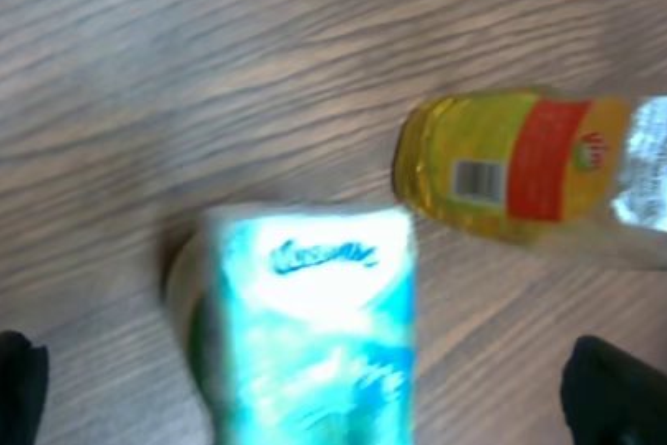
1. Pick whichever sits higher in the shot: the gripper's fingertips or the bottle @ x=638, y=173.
In the shot, the bottle @ x=638, y=173 appears higher than the gripper's fingertips.
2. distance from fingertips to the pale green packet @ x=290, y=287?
Looks like 3.1 cm.
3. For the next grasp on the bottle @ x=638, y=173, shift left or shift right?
Right for the bottle @ x=638, y=173.
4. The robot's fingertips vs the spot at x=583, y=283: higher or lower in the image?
In the image, the robot's fingertips appear lower than the spot at x=583, y=283.
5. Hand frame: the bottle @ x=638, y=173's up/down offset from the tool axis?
It's 0.9 cm up.
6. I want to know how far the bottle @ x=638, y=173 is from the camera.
Close to 14.3 cm.
